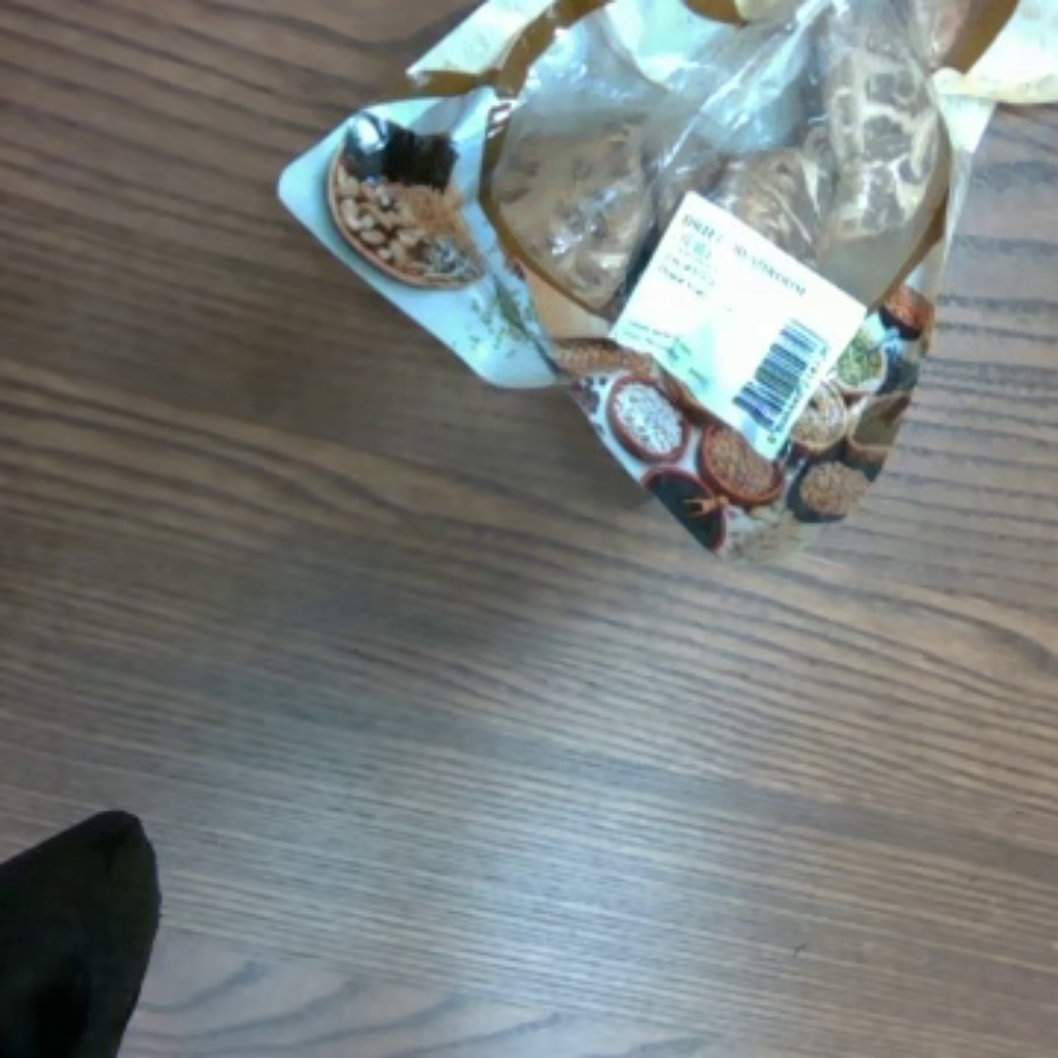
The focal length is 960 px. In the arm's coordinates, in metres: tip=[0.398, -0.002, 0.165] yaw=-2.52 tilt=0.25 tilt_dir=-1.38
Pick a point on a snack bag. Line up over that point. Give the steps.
Snack bag: pixel (645, 204)
Going straight down, the gripper lands at: (576, 509)
Error right in the picture ≈ 0.013 m
Error up in the picture ≈ 0.074 m
Picture right, in the arm's axes = (cos(yaw), sin(yaw)) = (cos(-2.52), sin(-2.52)) = (-0.813, -0.582)
Picture up, in the arm's axes = (-sin(yaw), cos(yaw)) = (0.582, -0.813)
Move = error right × picture right + error up × picture up = 0.013 × (-0.813, -0.582) + 0.074 × (0.582, -0.813) = (0.032, -0.068) m
New position = tip + move = (0.398, -0.002) + (0.032, -0.068) = (0.430, -0.070) m
Distance to move = √(0.032² + (-0.068)²) = 0.075 m
Lined up already (within 0.02 m)? 0.075 ≥ 0.02, so no
